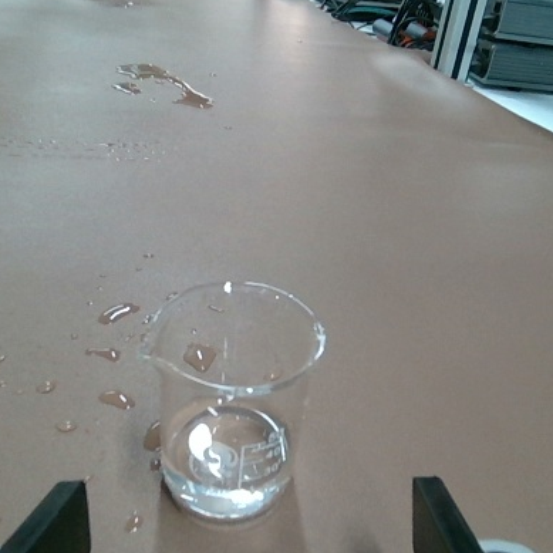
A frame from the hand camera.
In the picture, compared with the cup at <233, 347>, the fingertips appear lower.
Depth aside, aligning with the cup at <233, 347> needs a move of 1.3 cm left and 2.2 cm up.
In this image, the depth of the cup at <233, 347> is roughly 24.5 cm.
